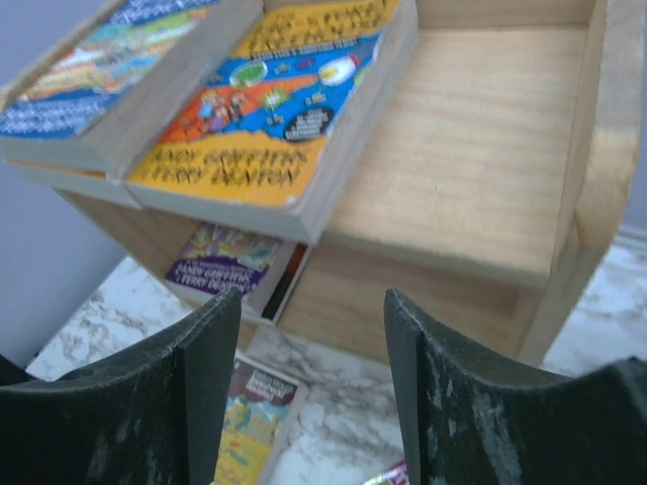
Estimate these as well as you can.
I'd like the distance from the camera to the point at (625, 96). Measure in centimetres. 14.7
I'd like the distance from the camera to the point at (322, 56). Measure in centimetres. 25.9
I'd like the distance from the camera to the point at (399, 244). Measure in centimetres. 19.8
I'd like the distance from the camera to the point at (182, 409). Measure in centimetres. 8.9
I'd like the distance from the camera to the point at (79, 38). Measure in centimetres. 32.5
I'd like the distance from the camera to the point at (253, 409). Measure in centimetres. 57.7
